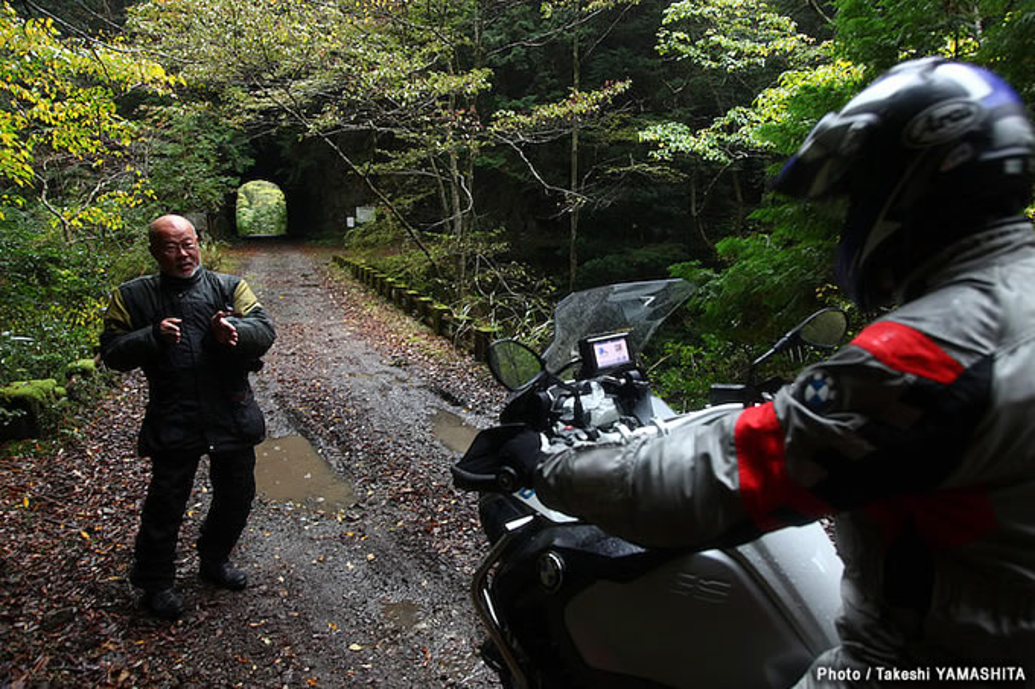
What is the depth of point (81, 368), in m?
6.36
